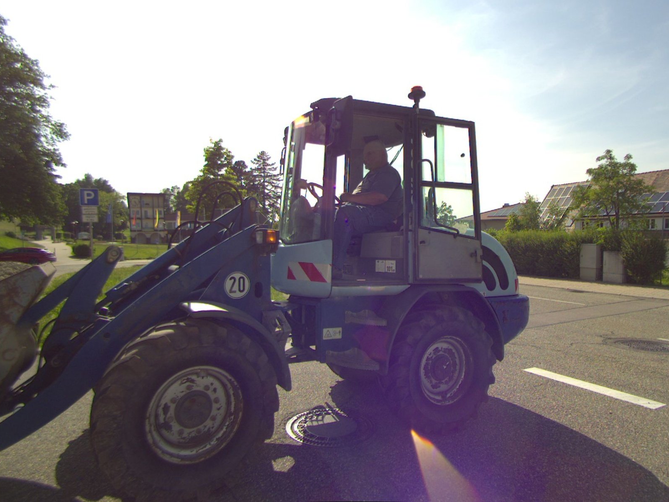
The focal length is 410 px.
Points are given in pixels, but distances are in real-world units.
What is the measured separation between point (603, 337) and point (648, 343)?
650 mm

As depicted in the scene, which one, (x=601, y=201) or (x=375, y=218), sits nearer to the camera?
(x=375, y=218)

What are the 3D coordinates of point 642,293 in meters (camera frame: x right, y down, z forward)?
(9.88, 1.32, 12.64)

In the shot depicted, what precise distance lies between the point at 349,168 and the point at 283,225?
71 cm

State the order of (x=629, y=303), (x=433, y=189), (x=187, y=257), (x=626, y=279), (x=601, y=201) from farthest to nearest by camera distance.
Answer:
(x=601, y=201) → (x=626, y=279) → (x=629, y=303) → (x=433, y=189) → (x=187, y=257)

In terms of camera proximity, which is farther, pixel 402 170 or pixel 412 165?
pixel 402 170

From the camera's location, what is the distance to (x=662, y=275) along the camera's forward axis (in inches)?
697

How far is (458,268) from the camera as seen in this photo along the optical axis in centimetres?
344

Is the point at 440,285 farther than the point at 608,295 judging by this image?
No

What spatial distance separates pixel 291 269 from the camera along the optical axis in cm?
363

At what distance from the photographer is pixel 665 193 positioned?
3531cm

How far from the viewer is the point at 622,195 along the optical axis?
55.2ft

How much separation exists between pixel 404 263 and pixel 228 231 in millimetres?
1516

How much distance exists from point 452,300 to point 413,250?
0.53 metres

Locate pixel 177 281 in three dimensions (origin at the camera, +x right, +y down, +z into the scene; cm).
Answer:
(-133, 25, 359)

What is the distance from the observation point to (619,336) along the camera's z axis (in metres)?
6.87

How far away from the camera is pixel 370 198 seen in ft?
12.4

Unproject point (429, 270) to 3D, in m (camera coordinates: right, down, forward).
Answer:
(0.80, 0.16, 3.41)

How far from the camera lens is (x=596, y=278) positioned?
634 inches

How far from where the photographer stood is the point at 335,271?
11.3ft

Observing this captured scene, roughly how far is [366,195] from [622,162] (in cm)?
1844

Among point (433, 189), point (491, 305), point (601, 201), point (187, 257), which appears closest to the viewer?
point (187, 257)

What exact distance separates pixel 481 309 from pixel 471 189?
43.7 inches
